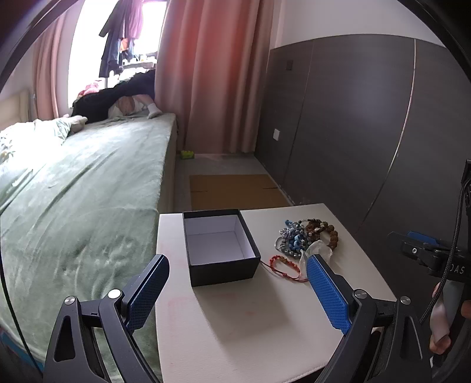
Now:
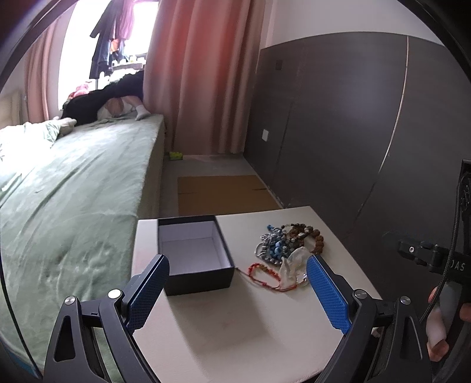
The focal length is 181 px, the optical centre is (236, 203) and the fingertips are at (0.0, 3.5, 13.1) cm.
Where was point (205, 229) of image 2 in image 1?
[228, 222]
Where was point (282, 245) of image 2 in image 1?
[301, 239]
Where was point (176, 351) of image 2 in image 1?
[202, 340]
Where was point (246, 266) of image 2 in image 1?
[267, 257]
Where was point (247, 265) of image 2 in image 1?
[268, 257]
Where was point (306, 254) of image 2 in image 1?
[322, 247]
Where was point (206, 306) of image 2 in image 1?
[231, 296]
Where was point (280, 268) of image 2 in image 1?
[300, 260]
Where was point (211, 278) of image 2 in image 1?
[236, 268]
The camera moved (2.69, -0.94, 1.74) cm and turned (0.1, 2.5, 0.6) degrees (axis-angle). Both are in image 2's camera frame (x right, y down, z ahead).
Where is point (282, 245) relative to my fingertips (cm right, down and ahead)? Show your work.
In image 1: (301, 239)
Lens distortion: too large to triangulate
Estimated depth ≈ 33.3 cm
Right of the camera ≈ 8.8 cm
Down from the camera ≈ 8.0 cm
From the fingertips = (right, down, depth) - fingertips = (8.8, 8.0, 33.3) - (0.0, 3.5, 13.1) = (8.8, 4.5, 20.2) cm
Between the fingers? no
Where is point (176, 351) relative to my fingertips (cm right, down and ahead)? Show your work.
In image 1: (202, 340)
Lens distortion: too large to triangulate
Estimated depth ≈ 16.6 cm
Right of the camera ≈ -7.8 cm
Down from the camera ≈ 19.1 cm
From the fingertips = (right, down, depth) - fingertips = (-7.8, 19.1, 16.6) - (0.0, 3.5, 13.1) = (-7.8, 15.6, 3.5) cm
Between the fingers? no
